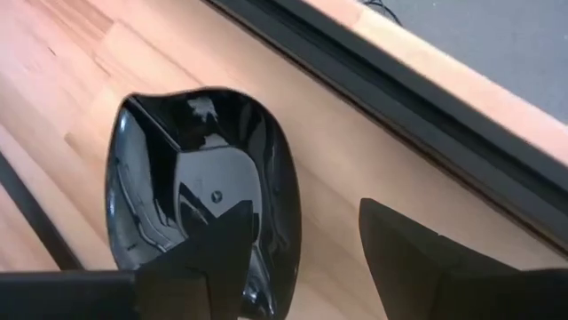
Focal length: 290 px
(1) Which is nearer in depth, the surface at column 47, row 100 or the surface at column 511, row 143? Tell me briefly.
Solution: Going with the surface at column 511, row 143.
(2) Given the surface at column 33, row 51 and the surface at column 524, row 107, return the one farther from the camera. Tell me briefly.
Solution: The surface at column 33, row 51 is farther.
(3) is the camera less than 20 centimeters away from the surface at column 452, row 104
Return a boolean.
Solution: true
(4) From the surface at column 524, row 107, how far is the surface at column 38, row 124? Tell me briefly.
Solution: It's about 25.2 centimeters.
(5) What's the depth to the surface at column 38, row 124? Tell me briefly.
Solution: About 17.5 centimeters from the camera.
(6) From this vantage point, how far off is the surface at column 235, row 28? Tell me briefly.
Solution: 14.8 centimeters or so.
